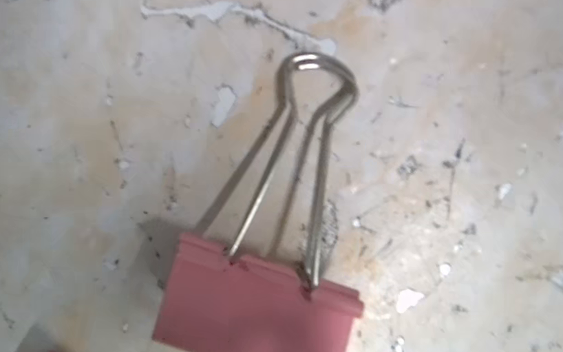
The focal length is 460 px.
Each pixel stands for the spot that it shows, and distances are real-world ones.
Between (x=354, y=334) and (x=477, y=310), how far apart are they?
36mm

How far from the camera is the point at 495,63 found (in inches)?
5.34

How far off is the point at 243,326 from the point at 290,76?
65 mm

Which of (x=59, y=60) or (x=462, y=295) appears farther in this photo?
(x=462, y=295)

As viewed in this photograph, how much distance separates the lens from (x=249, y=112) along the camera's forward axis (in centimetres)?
13.0

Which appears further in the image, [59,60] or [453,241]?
[453,241]

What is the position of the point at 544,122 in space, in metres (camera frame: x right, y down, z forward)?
(0.070, -0.014, 0.140)

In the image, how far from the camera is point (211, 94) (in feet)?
0.422

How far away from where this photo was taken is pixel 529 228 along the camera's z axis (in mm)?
144

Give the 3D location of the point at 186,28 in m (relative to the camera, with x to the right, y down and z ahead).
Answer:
(-0.027, -0.039, 0.125)

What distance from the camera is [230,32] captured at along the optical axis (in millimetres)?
126

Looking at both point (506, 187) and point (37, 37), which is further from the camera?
point (506, 187)

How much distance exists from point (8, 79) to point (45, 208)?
37 millimetres

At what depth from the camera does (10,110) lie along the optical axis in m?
0.123

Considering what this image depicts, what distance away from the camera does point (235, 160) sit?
132 millimetres

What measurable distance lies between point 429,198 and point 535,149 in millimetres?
31

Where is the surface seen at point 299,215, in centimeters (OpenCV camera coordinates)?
(0.4, 1.0, 13.7)

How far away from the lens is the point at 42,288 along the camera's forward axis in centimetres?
13.2

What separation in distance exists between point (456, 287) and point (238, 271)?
0.066m

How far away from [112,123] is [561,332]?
14.2cm

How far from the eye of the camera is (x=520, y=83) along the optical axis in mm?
137
